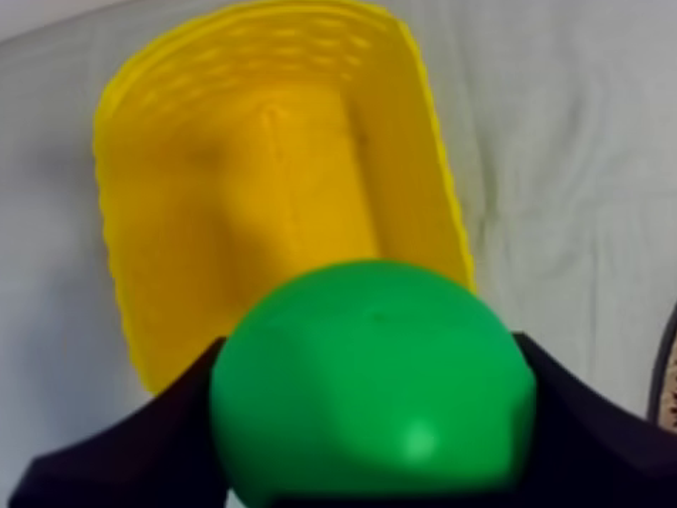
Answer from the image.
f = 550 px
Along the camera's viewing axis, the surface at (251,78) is 35.7 centimetres out.
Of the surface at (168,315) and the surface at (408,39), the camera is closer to the surface at (408,39).
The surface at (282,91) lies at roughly 38.2 centimetres from the camera.
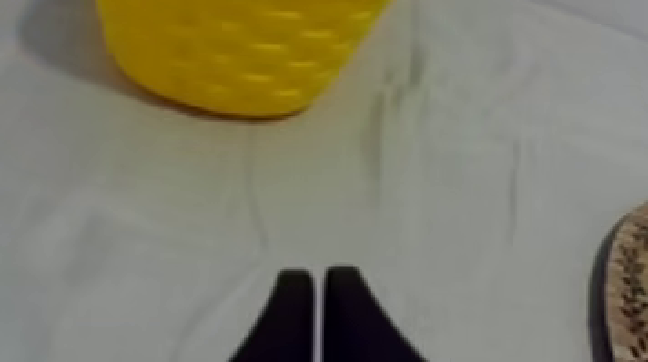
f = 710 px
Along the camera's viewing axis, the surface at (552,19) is 68.5 centimetres out.
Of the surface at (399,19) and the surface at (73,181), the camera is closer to the surface at (73,181).
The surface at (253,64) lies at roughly 41.2 centimetres from the camera.
